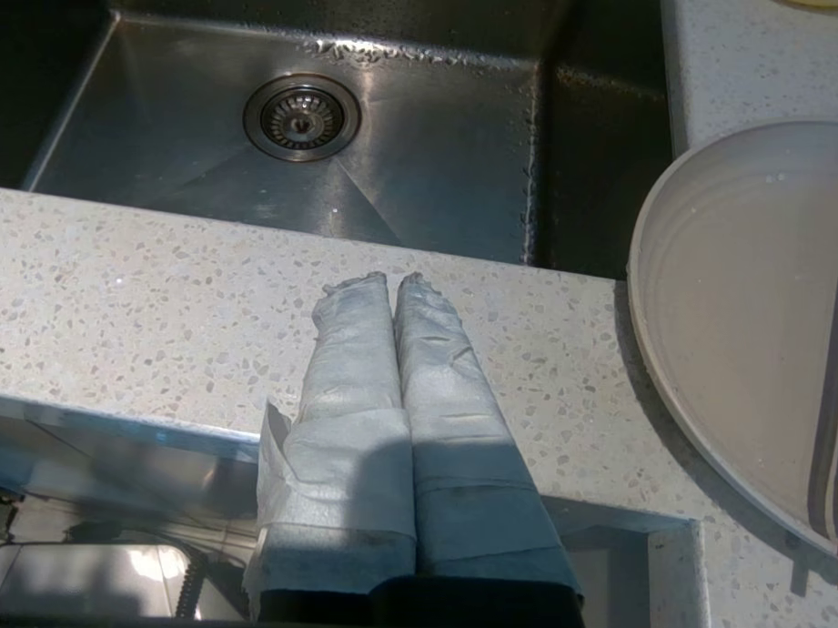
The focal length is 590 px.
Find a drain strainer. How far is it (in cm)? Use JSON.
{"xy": [303, 112], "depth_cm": 60.4}
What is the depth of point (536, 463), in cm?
22.8
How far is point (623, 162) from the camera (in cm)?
37.8
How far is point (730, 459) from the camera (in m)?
0.219
